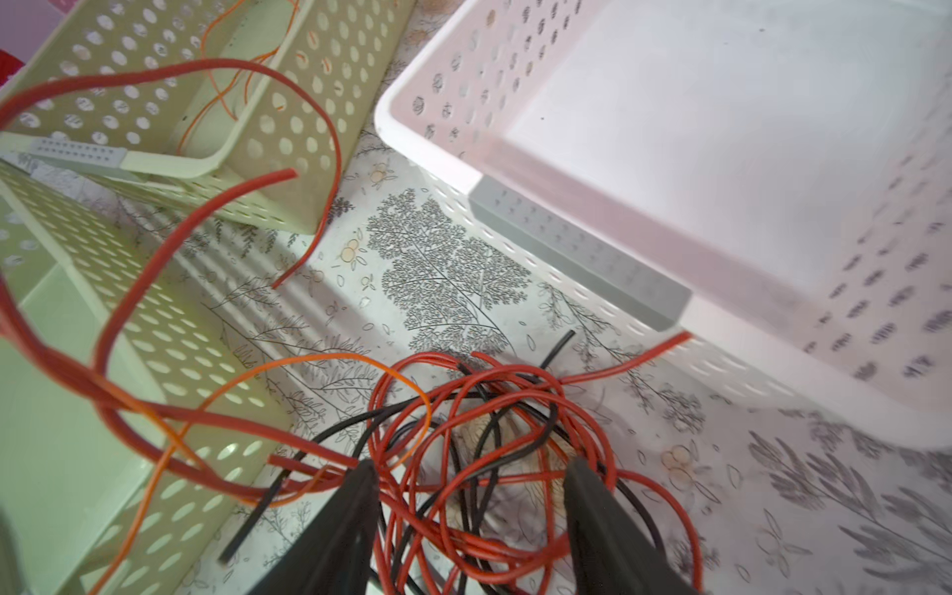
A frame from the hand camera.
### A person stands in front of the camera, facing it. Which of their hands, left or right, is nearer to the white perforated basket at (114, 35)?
right

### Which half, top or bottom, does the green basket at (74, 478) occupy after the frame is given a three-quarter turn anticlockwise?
top

